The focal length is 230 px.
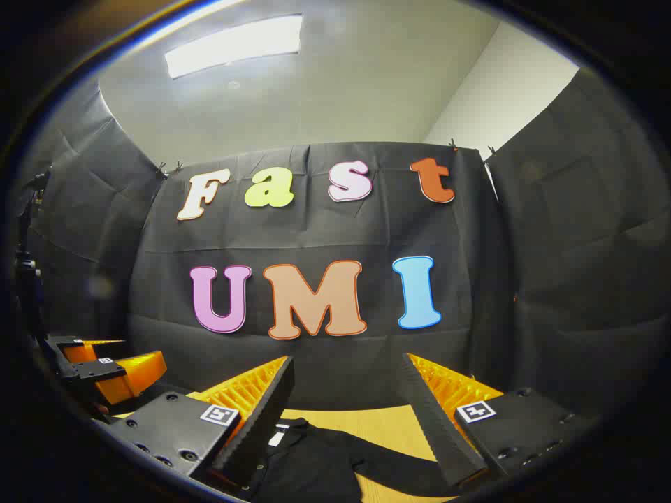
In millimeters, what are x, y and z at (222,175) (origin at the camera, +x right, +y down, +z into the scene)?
(-582, -460, 1040)

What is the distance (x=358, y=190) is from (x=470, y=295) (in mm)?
666

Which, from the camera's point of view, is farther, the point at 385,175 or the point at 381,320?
the point at 385,175

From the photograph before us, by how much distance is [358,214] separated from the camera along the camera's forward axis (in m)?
0.91

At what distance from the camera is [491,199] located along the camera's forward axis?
0.94 metres

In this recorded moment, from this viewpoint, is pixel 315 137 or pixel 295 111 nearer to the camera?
pixel 295 111

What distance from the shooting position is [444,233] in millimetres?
864

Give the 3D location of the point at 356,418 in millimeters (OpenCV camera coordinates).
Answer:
(69, 634, 581)

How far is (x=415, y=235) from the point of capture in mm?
864

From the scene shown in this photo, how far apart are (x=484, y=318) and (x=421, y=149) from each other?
0.99 meters

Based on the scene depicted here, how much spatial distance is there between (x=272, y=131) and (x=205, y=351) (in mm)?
2229

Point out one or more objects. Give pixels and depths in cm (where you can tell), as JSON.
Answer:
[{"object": "dark stand", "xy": [28, 279]}, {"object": "garment", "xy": [318, 457]}, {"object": "table", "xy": [381, 423], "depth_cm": 52.8}]

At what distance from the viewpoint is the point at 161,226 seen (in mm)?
979

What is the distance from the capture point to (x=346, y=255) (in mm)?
831

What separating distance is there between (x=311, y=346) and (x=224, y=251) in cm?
55.5

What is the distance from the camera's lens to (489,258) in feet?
2.67

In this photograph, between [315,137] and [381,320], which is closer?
[381,320]

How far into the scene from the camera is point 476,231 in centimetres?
85.5
